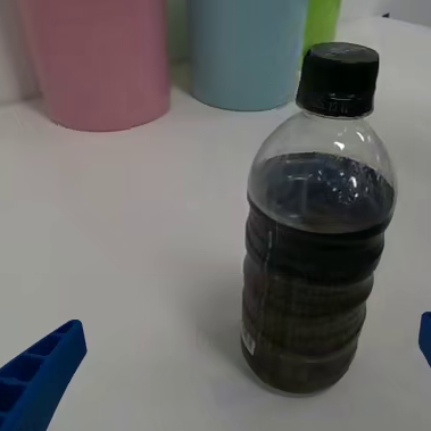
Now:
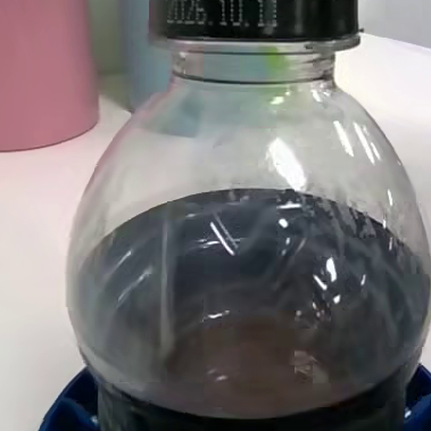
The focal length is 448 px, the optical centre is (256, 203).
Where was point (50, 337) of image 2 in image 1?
[169, 247]
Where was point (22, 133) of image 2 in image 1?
[120, 116]
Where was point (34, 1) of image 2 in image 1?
[133, 19]
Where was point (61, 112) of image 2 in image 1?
[147, 99]
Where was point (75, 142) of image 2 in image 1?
[157, 122]
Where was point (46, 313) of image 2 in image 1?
[163, 234]
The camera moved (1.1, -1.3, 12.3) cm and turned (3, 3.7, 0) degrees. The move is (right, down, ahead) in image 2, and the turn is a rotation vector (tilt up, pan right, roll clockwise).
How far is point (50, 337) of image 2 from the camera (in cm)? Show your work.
Match in image 1: (169, 247)
Lens distortion: small
Without the rotation = (169, 247) rotated by (-3, -3.7, 0) degrees = (138, 272)
Parallax in x = 138 - 50 = 88 px
Pixels from centre = 138 - 256 = -118 px
Depth = (focal length · move right - pixels from centre · move ahead) / parallax = (448 · 1.1 - (-118) · 12.3) / 88 = (492.8 - (-1451.4)) / 88 = 1944.2 / 88 = 22.1 cm
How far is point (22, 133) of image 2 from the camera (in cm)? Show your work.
Match in image 1: (120, 116)
Lens distortion: small
Without the rotation = (120, 116) rotated by (-3, -3.7, 0) degrees = (89, 138)
Parallax in x = 89 - 22 = 67 px
Pixels from centre = 89 - 256 = -167 px
Depth = (focal length · move right - pixels from centre · move ahead) / parallax = (448 · 1.1 - (-167) · 12.3) / 67 = (492.8 - (-2054.1)) / 67 = 2546.9 / 67 = 38.0 cm
